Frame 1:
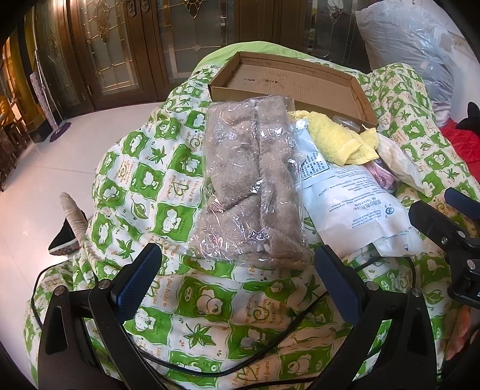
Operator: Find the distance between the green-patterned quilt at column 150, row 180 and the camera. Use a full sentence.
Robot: The z-distance from the camera to the green-patterned quilt at column 150, row 180 is 0.193 m.
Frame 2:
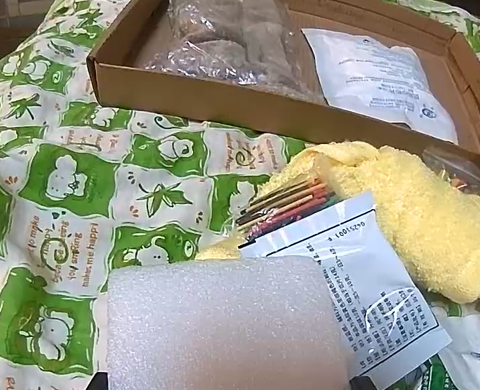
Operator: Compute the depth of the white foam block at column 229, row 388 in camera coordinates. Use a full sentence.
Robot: The photo places the white foam block at column 229, row 388 at a depth of 0.099 m.
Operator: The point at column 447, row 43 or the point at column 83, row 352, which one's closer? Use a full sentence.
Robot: Between the point at column 83, row 352 and the point at column 447, row 43, the one closer to the camera is the point at column 83, row 352.
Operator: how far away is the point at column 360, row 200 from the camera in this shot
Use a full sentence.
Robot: The distance between the lens and the point at column 360, row 200 is 0.187 m.
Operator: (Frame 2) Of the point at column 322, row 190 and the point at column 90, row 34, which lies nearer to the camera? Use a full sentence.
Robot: In the depth comparison of the point at column 322, row 190 and the point at column 90, row 34, the closer one is the point at column 322, row 190.
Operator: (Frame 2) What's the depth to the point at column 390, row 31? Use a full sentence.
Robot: Judging by eye, the point at column 390, row 31 is 0.380 m from the camera.
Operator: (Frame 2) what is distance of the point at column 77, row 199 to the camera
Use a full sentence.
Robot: Measured from the camera, the point at column 77, row 199 is 0.185 m away.
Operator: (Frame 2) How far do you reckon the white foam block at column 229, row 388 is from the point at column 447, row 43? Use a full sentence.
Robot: In the real scene, the white foam block at column 229, row 388 and the point at column 447, row 43 are separated by 0.414 m, point to point.
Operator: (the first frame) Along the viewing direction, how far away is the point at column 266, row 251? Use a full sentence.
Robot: The distance between the lens and the point at column 266, row 251 is 0.140 m.
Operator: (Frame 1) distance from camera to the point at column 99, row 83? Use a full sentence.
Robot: The point at column 99, row 83 is at a depth of 1.077 m.
